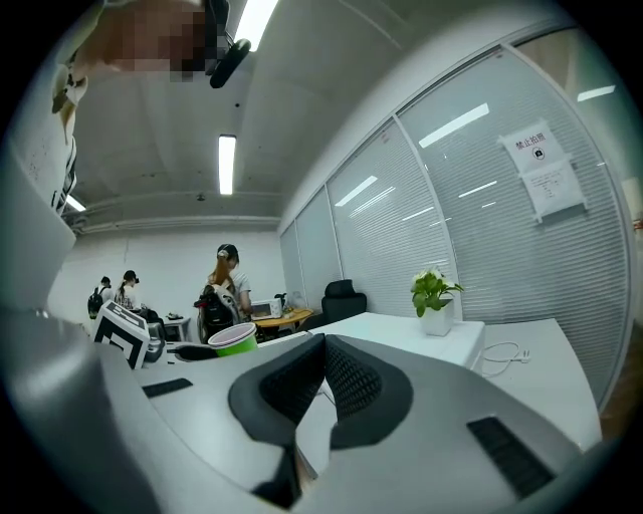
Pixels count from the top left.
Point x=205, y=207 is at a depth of 3103 millimetres.
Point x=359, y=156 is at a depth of 1375 millimetres.
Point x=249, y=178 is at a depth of 3023 millimetres.
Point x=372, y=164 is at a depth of 1253 millimetres.
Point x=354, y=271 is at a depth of 1577 millimetres.
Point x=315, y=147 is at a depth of 2009 millimetres.
